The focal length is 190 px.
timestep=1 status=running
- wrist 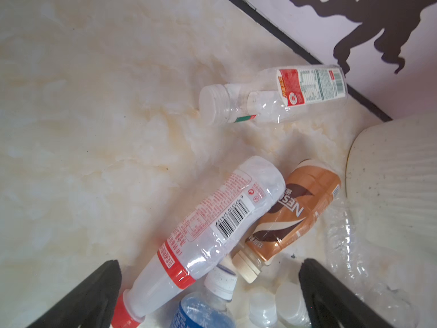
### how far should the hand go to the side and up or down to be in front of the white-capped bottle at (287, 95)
9.2 cm right, 5.4 cm up.

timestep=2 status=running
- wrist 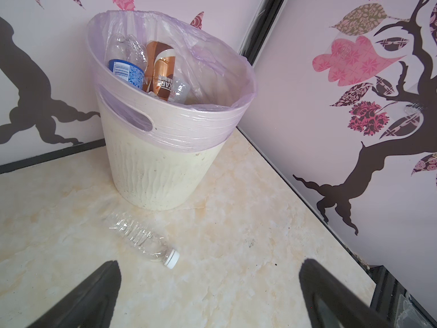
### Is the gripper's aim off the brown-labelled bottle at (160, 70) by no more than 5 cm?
Nope.

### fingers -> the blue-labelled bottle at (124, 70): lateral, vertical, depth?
12.8 cm left, 7.4 cm up, 26.8 cm forward.

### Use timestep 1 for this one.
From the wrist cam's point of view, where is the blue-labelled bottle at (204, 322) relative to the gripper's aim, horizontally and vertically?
0.2 cm left, 10.9 cm down.

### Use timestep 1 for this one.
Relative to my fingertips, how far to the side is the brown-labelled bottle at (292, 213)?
10.1 cm right.

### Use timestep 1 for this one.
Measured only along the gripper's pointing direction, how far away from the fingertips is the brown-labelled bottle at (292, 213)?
11.3 cm.

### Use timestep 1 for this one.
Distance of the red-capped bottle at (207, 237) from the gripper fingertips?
8.6 cm.

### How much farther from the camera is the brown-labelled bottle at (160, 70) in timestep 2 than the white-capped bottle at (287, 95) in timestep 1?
15.3 cm.

